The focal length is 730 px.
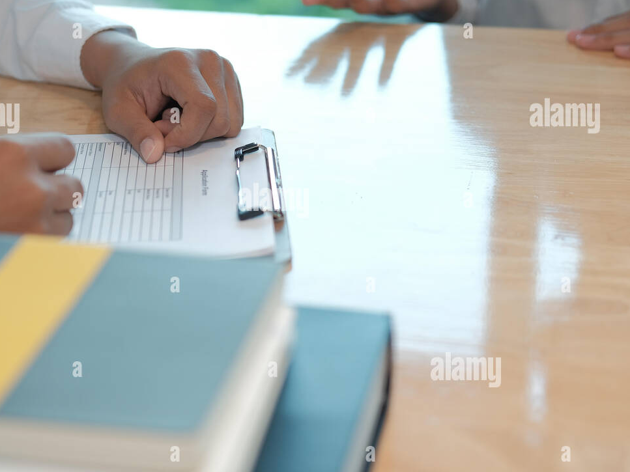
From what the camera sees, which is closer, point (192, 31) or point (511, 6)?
point (192, 31)

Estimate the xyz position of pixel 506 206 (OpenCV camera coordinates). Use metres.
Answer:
(0.16, -0.03, 0.63)

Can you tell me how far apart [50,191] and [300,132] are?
30 centimetres

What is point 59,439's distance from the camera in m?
0.29

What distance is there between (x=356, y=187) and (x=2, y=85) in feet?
1.52

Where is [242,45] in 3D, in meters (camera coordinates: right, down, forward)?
(-0.10, -0.25, 0.96)

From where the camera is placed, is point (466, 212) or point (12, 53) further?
point (12, 53)

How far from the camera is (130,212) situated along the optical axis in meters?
0.57

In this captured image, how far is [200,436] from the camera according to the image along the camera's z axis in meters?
0.28

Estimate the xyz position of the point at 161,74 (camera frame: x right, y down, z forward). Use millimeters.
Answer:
(-149, -157, 702)

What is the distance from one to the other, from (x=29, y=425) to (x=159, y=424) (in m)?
0.05

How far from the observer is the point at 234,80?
2.39 ft

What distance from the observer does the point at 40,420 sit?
0.94 feet

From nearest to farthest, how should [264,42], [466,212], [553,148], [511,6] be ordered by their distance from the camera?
[466,212] < [553,148] < [264,42] < [511,6]

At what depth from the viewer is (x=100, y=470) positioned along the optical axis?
0.96 feet

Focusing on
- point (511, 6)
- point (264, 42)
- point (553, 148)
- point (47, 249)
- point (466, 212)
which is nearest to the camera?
point (47, 249)

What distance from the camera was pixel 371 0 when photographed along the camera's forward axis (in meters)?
1.10

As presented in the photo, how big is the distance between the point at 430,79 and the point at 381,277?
1.37ft

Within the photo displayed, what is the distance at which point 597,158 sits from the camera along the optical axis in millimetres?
715

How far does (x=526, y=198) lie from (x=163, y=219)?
0.31m

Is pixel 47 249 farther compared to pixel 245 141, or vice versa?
pixel 245 141

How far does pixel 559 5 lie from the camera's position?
1347 millimetres

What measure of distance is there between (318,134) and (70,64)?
304 millimetres
